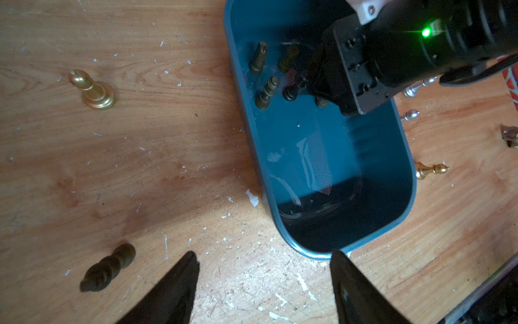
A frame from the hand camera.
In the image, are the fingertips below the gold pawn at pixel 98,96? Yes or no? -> yes
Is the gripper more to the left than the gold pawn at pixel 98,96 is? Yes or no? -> no
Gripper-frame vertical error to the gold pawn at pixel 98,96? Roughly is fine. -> up by 60 mm
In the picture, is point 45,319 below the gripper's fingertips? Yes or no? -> yes
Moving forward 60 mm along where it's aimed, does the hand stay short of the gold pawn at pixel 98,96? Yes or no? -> yes
